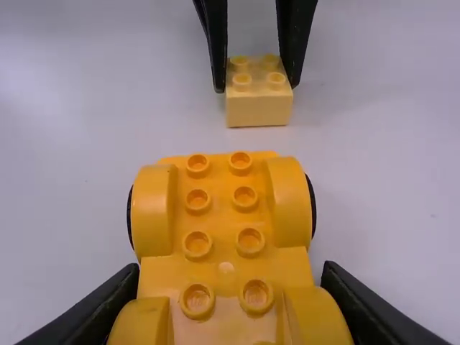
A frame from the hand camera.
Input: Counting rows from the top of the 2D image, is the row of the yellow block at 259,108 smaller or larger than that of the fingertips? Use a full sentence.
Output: The row number is smaller for the yellow block at 259,108.
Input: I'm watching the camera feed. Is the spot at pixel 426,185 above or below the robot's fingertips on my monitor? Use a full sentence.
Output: In the photo, the spot at pixel 426,185 is above the robot's fingertips.
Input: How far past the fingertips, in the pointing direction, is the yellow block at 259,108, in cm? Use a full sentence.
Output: Looking down the gripper's axis, the fingertips are behind the yellow block at 259,108 by 7.0cm.
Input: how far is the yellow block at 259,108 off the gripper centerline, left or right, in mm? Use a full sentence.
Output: Measured left/right from the fingertips, the yellow block at 259,108 sits 13mm to the right.
